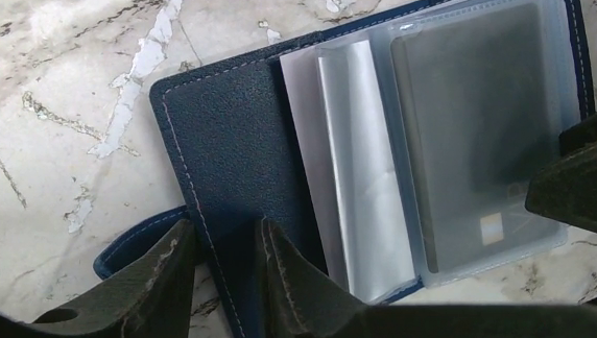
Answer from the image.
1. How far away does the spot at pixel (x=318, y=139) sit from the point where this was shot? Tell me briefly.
About 157 millimeters from the camera.
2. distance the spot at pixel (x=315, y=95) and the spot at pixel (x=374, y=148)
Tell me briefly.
roughly 27 millimeters
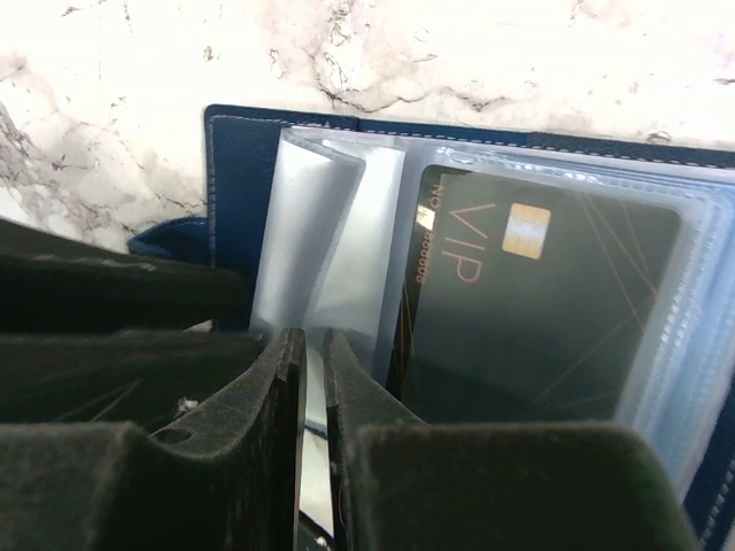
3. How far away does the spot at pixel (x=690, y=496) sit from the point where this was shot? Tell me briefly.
About 115 millimeters from the camera.
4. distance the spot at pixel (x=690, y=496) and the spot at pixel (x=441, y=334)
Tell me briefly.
roughly 65 millimeters
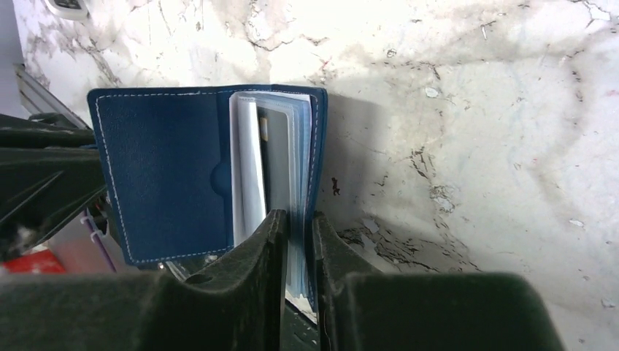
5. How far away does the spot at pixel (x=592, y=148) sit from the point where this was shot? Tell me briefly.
About 97 millimeters from the camera.
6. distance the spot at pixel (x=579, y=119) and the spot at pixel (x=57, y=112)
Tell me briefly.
roughly 542 millimeters
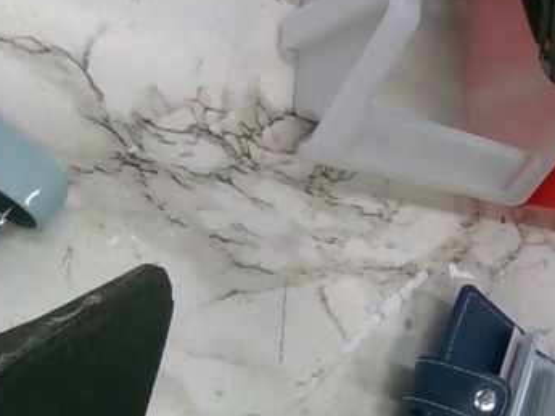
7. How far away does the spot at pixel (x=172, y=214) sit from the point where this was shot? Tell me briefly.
About 260 millimeters from the camera.
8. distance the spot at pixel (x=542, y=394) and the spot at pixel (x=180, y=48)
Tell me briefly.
roughly 233 millimeters
